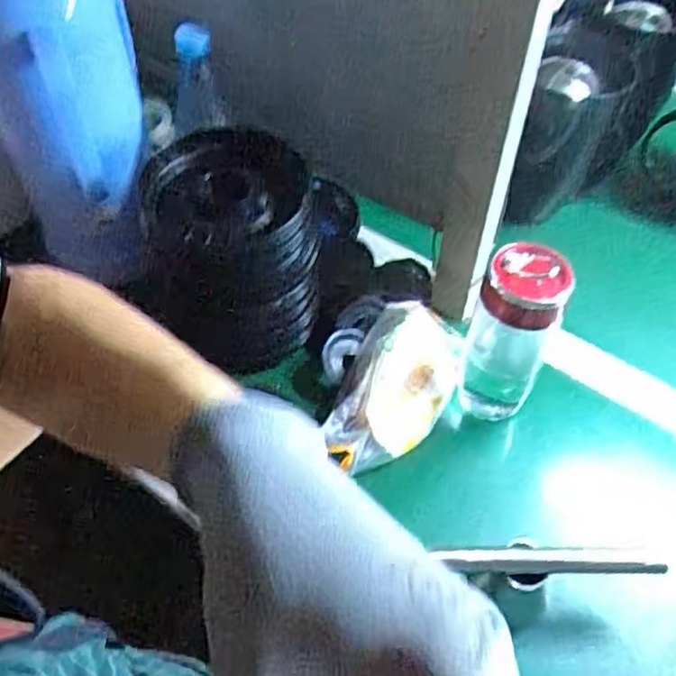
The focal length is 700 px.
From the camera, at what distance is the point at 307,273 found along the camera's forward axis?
25.43 inches

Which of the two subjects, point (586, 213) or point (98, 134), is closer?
point (98, 134)

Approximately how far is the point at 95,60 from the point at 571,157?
1.765 feet

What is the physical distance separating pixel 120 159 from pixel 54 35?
10.4 cm

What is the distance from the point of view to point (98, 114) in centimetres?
54.8

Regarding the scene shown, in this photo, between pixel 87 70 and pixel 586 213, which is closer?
pixel 87 70

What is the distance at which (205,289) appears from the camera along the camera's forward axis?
61.9 cm

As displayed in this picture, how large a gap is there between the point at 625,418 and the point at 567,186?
306 mm

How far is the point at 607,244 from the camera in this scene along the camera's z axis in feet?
2.961

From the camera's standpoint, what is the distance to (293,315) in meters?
0.662

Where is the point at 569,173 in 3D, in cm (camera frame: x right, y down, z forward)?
(27.5, -19.6, 83.7)

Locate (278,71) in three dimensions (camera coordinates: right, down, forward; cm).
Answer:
(-5.0, -22.0, 58.2)

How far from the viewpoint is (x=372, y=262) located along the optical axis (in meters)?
0.783

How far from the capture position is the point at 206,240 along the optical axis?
570 mm

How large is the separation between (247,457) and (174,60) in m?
0.536

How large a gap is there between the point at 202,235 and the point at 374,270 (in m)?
0.266

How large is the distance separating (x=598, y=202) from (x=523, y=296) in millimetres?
402

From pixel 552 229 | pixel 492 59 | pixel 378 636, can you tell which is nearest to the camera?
pixel 378 636

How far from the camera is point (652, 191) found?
86.1 centimetres

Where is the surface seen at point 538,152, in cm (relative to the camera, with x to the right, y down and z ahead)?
(23.0, -21.2, 80.6)

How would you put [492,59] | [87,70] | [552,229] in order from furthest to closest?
1. [552,229]
2. [492,59]
3. [87,70]

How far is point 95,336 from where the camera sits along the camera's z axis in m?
0.295

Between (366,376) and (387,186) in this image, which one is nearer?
(366,376)
